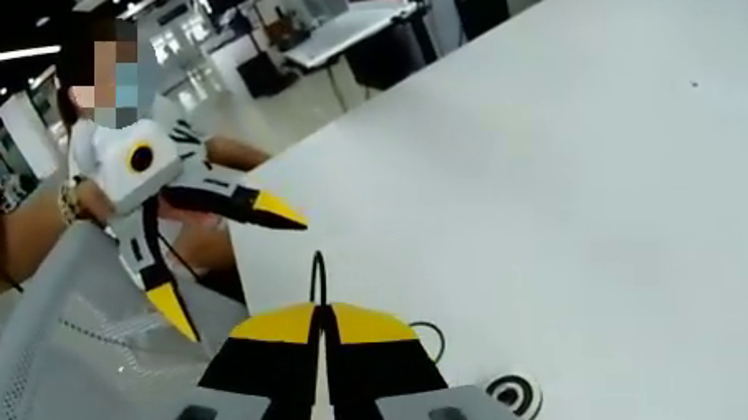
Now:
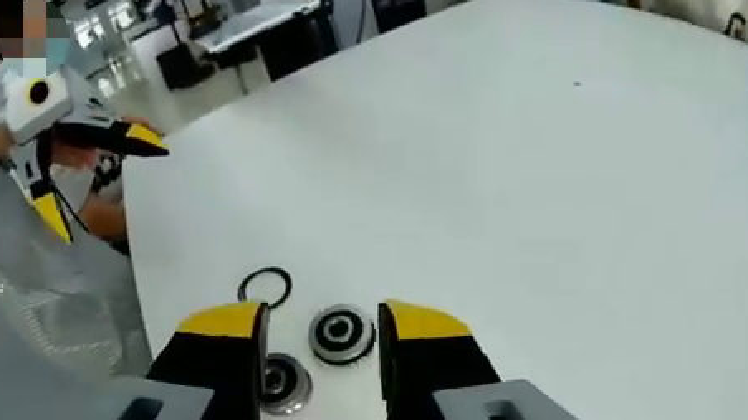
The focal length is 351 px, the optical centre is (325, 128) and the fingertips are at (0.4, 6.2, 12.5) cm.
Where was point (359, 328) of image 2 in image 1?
[530, 394]
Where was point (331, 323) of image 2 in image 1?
[500, 390]
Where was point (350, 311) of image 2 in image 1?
[519, 377]
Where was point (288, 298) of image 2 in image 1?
[444, 356]
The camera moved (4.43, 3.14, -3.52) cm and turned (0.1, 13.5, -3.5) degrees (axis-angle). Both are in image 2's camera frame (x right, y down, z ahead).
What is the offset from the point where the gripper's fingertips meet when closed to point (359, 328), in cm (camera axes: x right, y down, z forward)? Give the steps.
Match in image 1: (530, 394)
Lens distortion: too large to triangulate
Depth by eye ≈ 19.1 cm
Right of the camera ≈ 2.1 cm
Down from the camera ≈ 12.4 cm
From the fingertips = (right, down, depth) - fingertips = (2.1, 12.4, 19.1) - (0.4, 6.2, 12.5) = (1.7, 6.2, 6.6) cm
Between the fingers? no
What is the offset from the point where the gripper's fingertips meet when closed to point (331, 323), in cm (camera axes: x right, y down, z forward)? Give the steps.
Match in image 1: (500, 390)
Lens distortion: too large to triangulate
Depth by eye ≈ 20.1 cm
Right of the camera ≈ 0.4 cm
Down from the camera ≈ 12.6 cm
From the fingertips = (right, down, depth) - fingertips = (0.4, 12.6, 20.1) - (0.4, 6.2, 12.5) = (0.0, 6.4, 7.6) cm
Between the fingers? no
